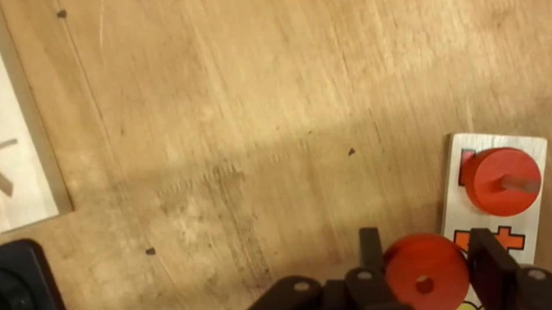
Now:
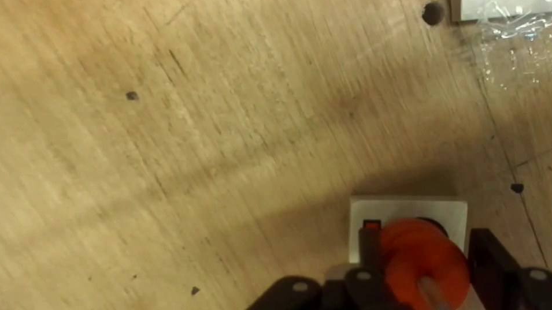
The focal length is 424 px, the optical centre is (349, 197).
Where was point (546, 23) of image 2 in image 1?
out of view
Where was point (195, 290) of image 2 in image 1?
[351, 151]
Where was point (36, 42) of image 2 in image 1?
out of view
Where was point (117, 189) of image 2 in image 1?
[313, 61]
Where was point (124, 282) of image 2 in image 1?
[301, 135]
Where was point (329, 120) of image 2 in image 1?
[481, 27]
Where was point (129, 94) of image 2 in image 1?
out of view
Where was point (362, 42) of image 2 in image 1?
out of view
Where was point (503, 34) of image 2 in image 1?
out of view
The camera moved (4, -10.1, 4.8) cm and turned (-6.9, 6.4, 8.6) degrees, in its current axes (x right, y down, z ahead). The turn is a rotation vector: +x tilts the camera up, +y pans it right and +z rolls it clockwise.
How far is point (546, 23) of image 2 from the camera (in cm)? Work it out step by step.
Same point in image 1: out of view, so can't triangulate
Estimated depth ~ 18.2 cm
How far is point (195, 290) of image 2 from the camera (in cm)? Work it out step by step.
Same point in image 1: (351, 151)
Lens distortion: small
Corrected for the turn = (351, 151) rotated by (6.9, -6.4, -8.6) degrees = (292, 102)
Shift in y = 102 - 290 = -188 px
Pixels from centre = 102 - 197 = -95 px
Depth = (focal length * move down - pixels from centre * move ahead) / shift = (424 * (-10.1) - (-95) * 4.8) / (-188) = (-4282.4 - (-456)) / (-188) = -3826.4 / (-188) = 20.4 cm
